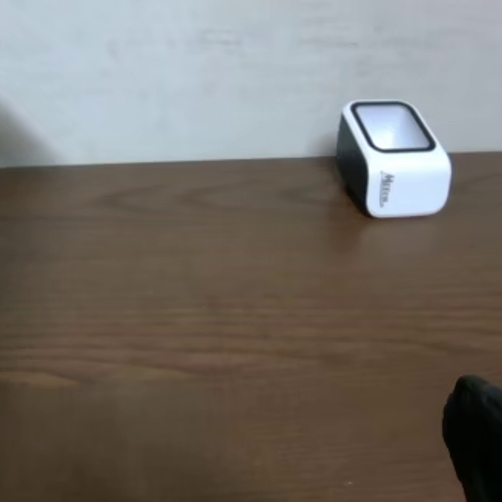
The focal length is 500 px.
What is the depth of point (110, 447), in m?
0.28
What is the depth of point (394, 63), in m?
0.57
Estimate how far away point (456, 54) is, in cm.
57.0
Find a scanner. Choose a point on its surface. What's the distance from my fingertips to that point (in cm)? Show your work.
Where the fingertips would meet: pixel (199, 403), depth ≈ 9.5 cm
Scanner: pixel (395, 158), depth ≈ 46.4 cm
Ahead = object depth - fingertip depth = 46.4 - 9.5 = 36.9 cm
Right of the fingertips ≈ 17.9 cm
Down from the fingertips ≈ -9.8 cm
Total distance = √(ahead² + right² + down²) = √(36.9² + 17.9² + (-9.8)²) = 42.2 cm
